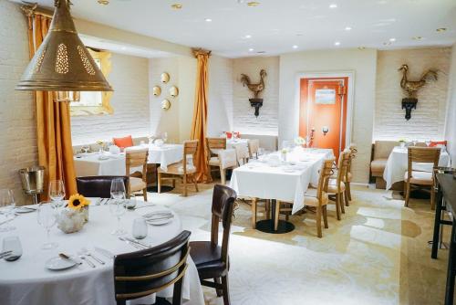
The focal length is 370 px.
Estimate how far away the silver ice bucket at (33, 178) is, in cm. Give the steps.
Edges: (31, 167), (31, 194)
True span ≈ 31.2 cm
Apparent span = 194 − 167 = 27 px
Depth = focal length × true span ÷ apparent span = 370 × 31.2 ÷ 27 = 427.6 cm
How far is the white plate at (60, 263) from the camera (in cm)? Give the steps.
Edges: (46, 263), (77, 263)
True span ≈ 15.1 cm
Apparent span = 77 − 46 = 31 px
Depth = focal length × true span ÷ apparent span = 370 × 15.1 ÷ 31 = 180.2 cm
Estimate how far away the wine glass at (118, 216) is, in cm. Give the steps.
Edges: (117, 199), (117, 236)
True span ≈ 22.9 cm
Apparent span = 236 − 199 = 37 px
Depth = focal length × true span ÷ apparent span = 370 × 22.9 ÷ 37 = 229.0 cm
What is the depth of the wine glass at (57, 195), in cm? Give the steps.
Edges: (56, 179), (56, 207)
True span ≈ 17.7 cm
Apparent span = 207 − 179 = 28 px
Depth = focal length × true span ÷ apparent span = 370 × 17.7 ÷ 28 = 233.9 cm
